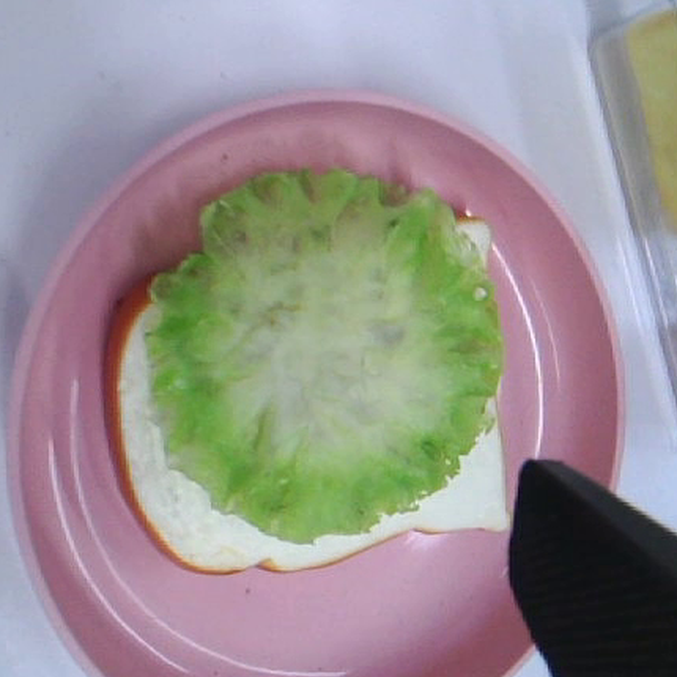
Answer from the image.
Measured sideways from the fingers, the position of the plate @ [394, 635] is 2.2 in right.
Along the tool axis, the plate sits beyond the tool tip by 4.7 in.
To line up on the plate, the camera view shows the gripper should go down.
